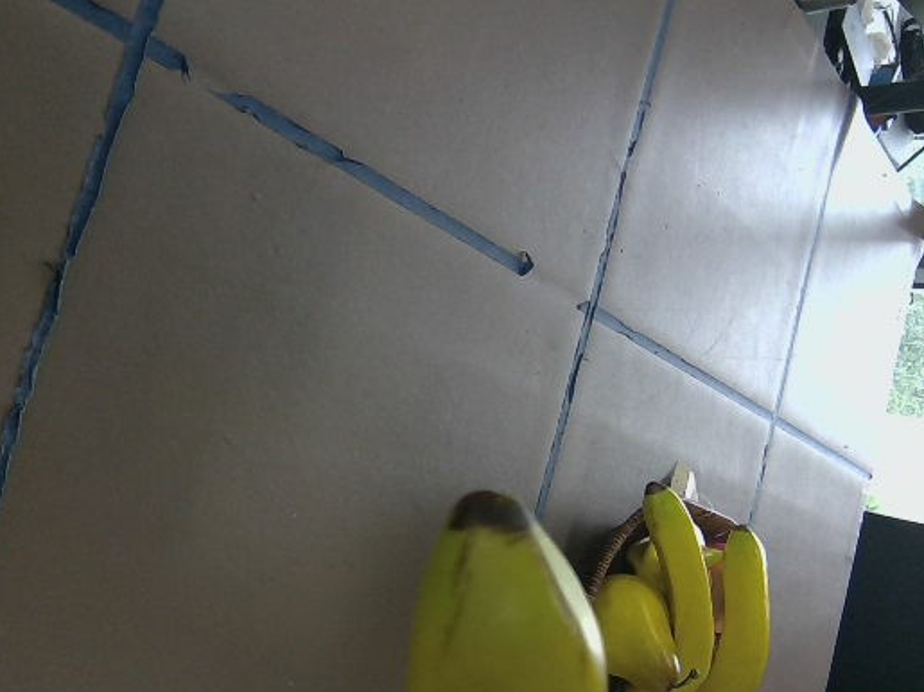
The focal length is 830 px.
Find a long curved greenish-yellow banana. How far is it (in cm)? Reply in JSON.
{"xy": [508, 664], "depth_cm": 17.6}
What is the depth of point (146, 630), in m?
0.410
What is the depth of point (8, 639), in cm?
36.3
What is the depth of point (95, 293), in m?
0.372
